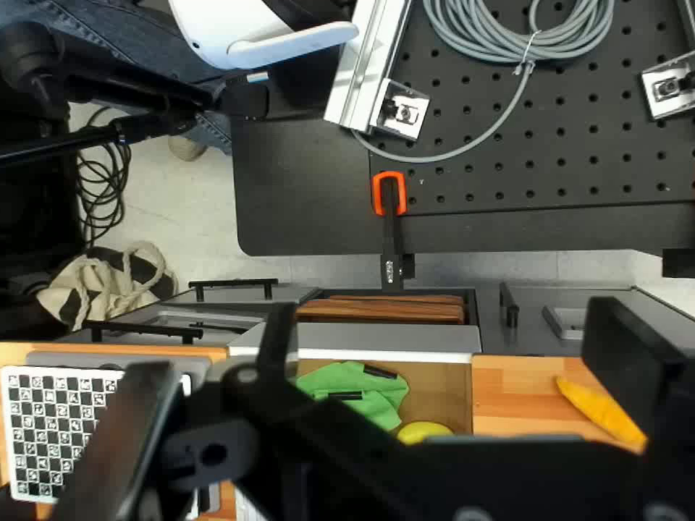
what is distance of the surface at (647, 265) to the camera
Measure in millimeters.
Approximately 1130 mm
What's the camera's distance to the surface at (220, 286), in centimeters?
Approximately 124.4 cm
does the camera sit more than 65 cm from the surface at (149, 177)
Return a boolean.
True
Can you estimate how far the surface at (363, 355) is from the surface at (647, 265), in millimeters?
Approximately 756 mm
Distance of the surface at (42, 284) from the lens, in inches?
Approximately 57.0 in
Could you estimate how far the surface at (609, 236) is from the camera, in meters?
Approximately 0.461 m
